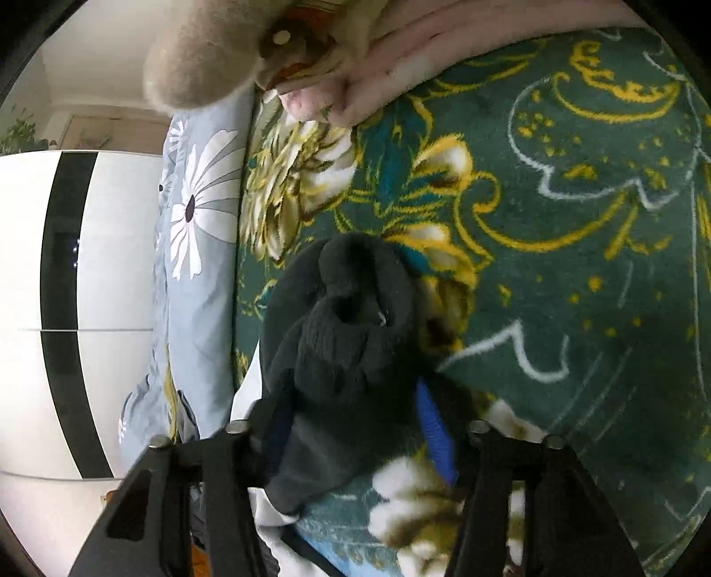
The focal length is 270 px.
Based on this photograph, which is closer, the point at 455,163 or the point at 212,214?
the point at 455,163

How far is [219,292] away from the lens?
278mm

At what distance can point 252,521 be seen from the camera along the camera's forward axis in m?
0.044

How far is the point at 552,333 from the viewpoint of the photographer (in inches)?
3.13

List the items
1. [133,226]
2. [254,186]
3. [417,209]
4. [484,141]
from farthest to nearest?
1. [133,226]
2. [254,186]
3. [417,209]
4. [484,141]

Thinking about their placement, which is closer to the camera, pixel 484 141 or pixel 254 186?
pixel 484 141

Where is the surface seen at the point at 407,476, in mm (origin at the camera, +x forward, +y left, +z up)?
(126, -29, -93)

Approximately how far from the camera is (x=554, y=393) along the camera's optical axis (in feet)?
0.255

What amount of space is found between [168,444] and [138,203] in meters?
1.702

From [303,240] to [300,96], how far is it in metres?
0.105

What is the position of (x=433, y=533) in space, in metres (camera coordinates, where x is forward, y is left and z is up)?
(0.110, -0.045, -0.131)

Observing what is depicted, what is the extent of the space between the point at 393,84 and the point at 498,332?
0.459 ft

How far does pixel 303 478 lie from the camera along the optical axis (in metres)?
0.133

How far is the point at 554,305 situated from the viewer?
79mm

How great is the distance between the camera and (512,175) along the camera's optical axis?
86mm

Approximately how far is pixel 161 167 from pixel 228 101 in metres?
1.448

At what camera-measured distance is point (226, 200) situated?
27.0cm

